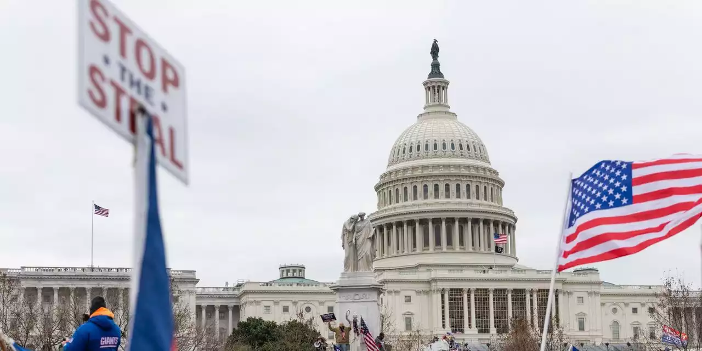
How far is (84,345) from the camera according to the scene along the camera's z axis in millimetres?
12570

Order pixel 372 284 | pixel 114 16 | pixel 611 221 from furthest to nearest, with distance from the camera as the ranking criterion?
pixel 372 284, pixel 611 221, pixel 114 16

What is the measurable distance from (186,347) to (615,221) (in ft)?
195

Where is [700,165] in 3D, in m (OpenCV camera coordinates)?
(5.22, -0.15, 18.61)

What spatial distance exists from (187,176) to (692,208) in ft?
42.3

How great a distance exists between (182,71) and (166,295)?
128cm

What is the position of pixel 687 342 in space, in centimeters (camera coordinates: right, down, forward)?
(1839, 913, 6819)

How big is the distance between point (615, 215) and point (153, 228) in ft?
40.4

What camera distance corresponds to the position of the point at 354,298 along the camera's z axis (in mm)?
47938

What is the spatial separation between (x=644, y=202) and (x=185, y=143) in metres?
12.3

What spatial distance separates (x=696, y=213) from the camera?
714 inches

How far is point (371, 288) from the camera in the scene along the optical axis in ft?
157

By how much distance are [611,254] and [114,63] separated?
12478mm

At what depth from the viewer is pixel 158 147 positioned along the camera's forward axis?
266 inches

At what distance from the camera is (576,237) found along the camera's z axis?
18156 millimetres

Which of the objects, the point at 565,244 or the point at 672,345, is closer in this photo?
the point at 565,244

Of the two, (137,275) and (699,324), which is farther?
(699,324)

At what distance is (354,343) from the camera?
4775 centimetres

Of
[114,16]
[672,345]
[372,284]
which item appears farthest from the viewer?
[672,345]

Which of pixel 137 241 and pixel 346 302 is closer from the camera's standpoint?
pixel 137 241

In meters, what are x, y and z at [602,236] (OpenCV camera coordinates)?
(3.61, 0.87, 17.91)

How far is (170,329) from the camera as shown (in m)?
6.59

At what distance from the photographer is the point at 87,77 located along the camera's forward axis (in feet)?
20.0
